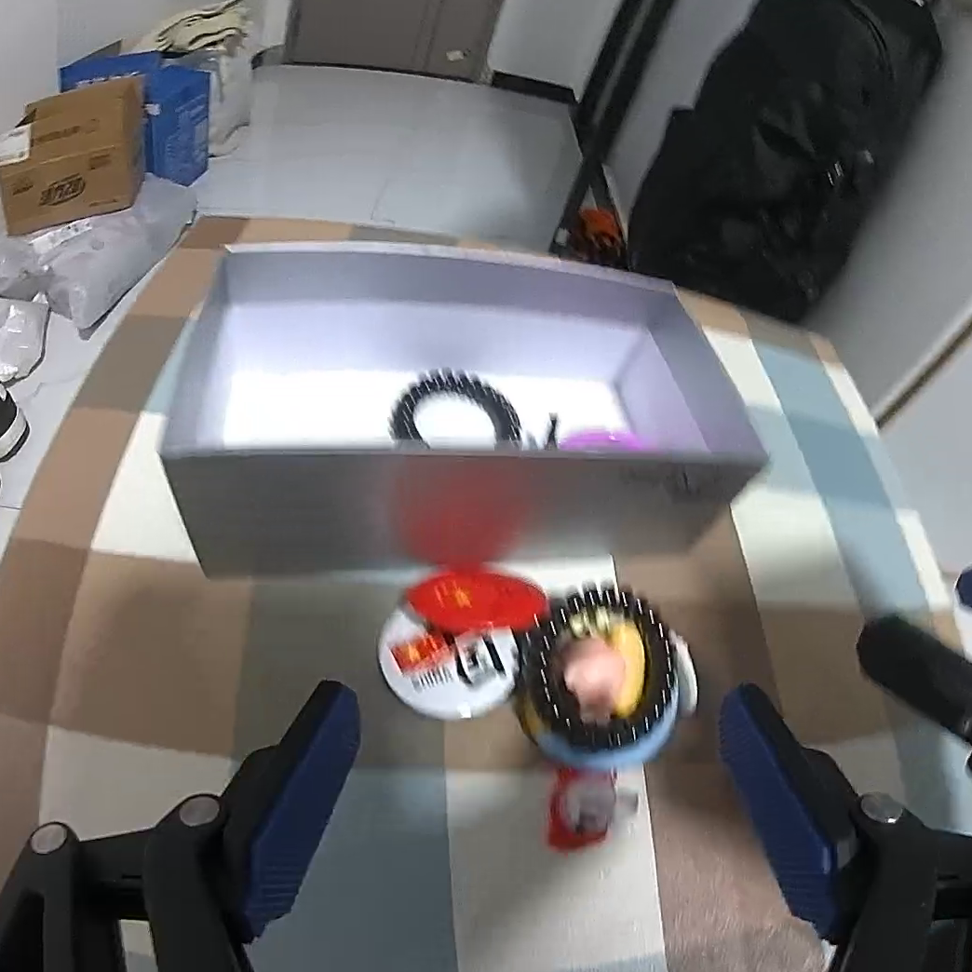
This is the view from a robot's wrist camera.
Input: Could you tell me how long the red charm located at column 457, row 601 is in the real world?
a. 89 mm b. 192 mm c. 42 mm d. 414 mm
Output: c.
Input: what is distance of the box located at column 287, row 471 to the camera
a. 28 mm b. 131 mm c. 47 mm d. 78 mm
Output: b.
